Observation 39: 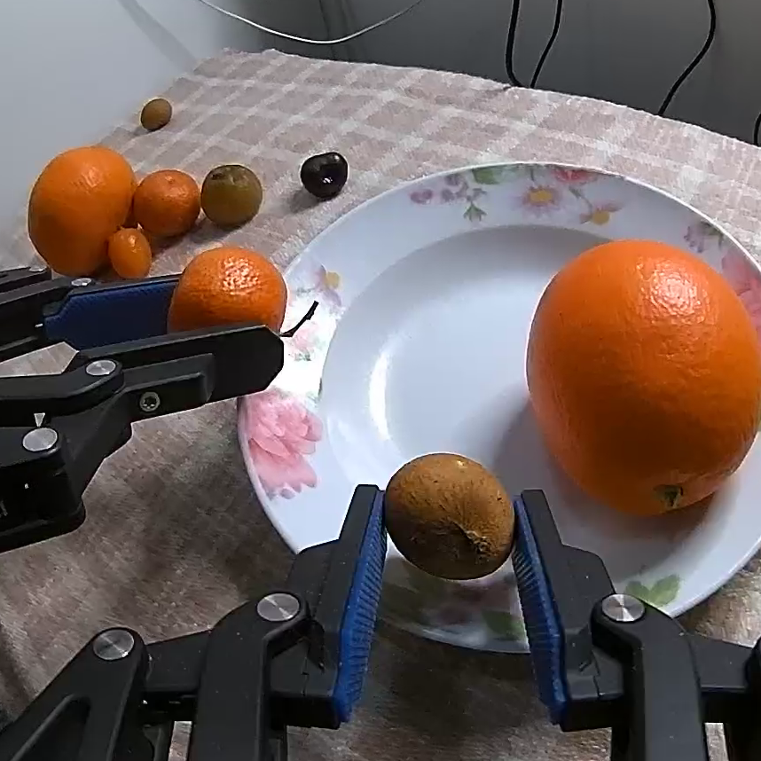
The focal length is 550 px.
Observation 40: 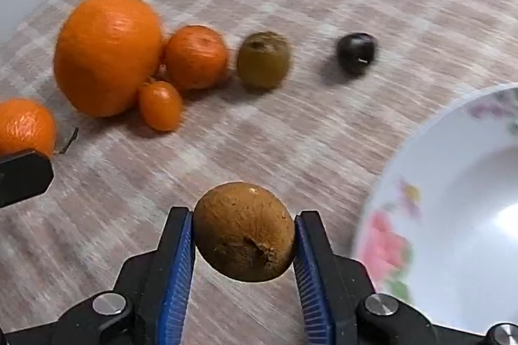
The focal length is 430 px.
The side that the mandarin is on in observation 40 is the left.
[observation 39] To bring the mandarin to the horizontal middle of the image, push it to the right.
